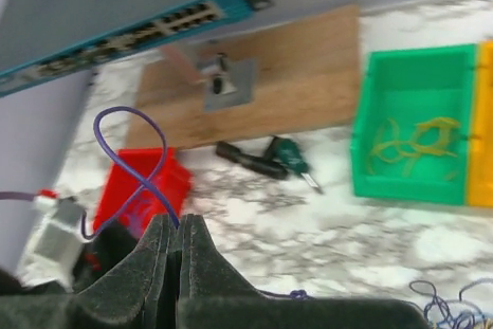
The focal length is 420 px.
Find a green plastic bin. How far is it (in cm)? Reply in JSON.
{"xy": [412, 87], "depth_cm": 55.4}
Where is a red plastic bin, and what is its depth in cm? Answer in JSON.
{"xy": [171, 181], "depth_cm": 64.0}
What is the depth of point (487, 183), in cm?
42.8
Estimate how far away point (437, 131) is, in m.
0.515
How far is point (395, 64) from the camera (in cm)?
52.7
